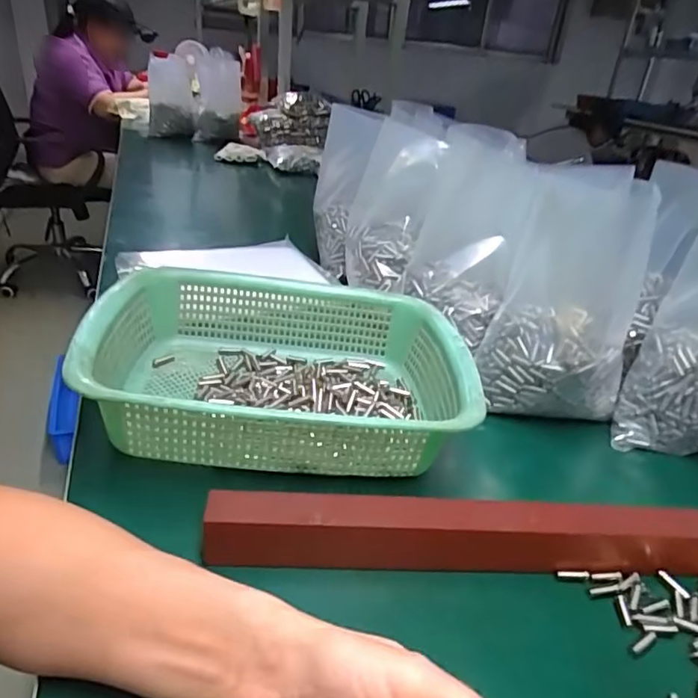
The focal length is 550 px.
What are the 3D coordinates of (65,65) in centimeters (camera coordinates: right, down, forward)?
(-96.0, -96.0, 185.1)

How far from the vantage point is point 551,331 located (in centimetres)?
49.4

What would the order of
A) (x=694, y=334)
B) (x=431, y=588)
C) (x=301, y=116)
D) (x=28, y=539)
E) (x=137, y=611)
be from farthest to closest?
(x=301, y=116), (x=694, y=334), (x=431, y=588), (x=28, y=539), (x=137, y=611)

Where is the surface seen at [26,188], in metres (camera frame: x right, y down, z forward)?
(-1.205, -0.599, 2.044)

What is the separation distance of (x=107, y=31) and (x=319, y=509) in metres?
2.091

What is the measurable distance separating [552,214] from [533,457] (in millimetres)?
232

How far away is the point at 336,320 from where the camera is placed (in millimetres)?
678

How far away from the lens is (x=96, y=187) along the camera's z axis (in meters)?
2.074

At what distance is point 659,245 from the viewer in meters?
0.552

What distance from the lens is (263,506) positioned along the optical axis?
0.328 metres

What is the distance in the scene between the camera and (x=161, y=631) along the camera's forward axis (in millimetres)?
236

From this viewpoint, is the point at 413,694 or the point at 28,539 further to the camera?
the point at 28,539

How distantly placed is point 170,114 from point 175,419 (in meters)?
1.411

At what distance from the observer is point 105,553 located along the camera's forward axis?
266mm

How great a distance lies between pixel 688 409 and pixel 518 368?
146mm

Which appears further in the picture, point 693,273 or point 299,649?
point 693,273

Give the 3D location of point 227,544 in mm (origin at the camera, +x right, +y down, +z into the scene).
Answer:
(-72, 116, 325)

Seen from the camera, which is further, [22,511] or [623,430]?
[623,430]

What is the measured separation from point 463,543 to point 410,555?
0.111 ft

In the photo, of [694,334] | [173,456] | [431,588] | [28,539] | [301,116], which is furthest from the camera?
[301,116]

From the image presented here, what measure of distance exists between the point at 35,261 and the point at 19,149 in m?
0.532

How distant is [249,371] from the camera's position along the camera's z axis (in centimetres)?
51.6

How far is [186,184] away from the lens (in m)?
1.340
